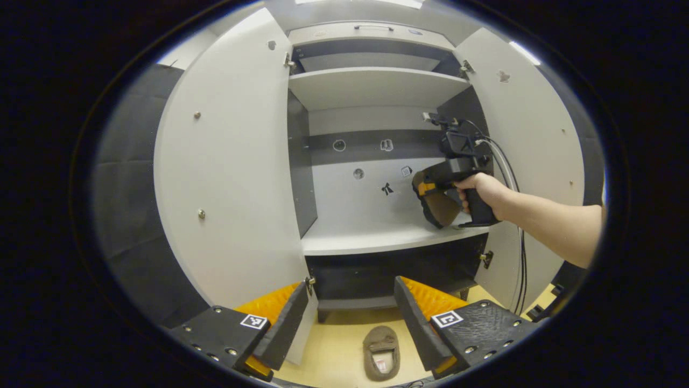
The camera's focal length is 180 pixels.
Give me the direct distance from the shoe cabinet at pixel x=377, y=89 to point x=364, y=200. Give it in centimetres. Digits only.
39.2

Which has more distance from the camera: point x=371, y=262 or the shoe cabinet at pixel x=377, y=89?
point x=371, y=262

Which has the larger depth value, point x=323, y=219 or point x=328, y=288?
point x=323, y=219

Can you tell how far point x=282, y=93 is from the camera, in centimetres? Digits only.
25.8

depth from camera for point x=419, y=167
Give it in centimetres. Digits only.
53.1

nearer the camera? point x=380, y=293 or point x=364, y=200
point x=380, y=293

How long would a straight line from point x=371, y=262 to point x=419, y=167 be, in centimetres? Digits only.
40.7

